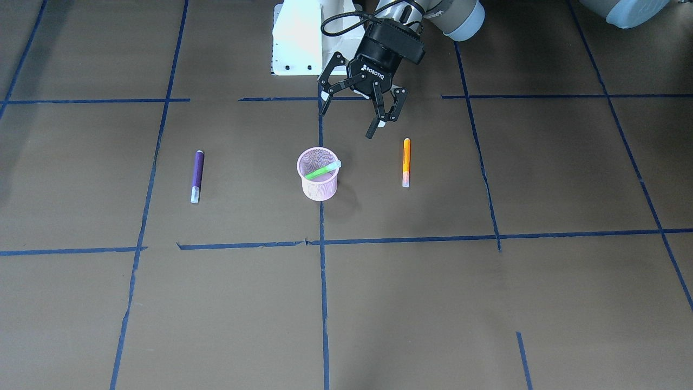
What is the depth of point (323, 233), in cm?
84.3
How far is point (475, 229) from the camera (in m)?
0.864
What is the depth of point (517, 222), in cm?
87.8
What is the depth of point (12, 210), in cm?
82.9
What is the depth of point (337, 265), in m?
0.816
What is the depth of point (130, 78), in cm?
99.5
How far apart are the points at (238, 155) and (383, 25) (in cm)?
52.2
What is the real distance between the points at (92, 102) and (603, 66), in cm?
140.9
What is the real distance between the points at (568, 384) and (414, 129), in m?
0.650
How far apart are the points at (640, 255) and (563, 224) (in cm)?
17.6
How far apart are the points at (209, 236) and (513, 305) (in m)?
0.674
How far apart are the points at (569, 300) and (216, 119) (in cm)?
93.3
